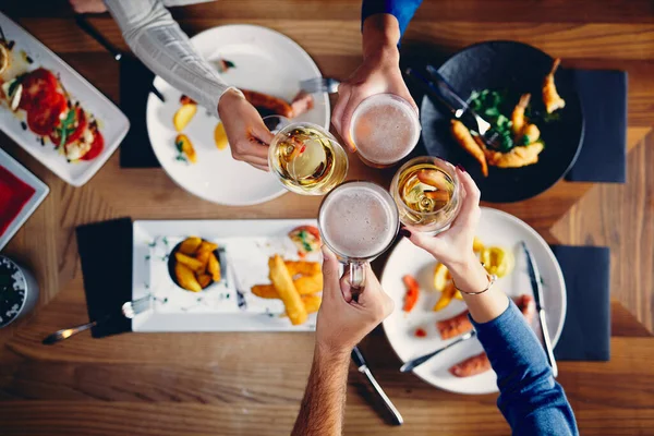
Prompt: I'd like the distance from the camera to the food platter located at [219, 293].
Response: ~1024 millimetres.

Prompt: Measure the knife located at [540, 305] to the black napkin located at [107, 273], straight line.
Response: ~672 millimetres.

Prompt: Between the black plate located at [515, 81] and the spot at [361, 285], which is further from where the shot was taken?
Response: The black plate located at [515, 81].

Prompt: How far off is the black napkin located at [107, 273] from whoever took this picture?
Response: ~1045 millimetres.

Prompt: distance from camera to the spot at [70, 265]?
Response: ~1053 millimetres.

